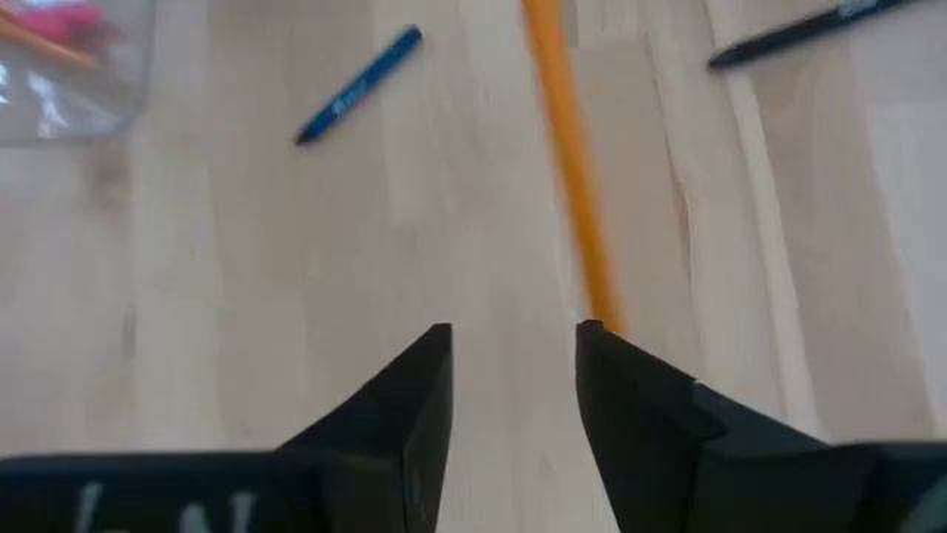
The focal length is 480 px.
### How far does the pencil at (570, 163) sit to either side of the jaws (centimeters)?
Right 3.6 cm

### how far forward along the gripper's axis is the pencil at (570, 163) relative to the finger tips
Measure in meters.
0.148 m

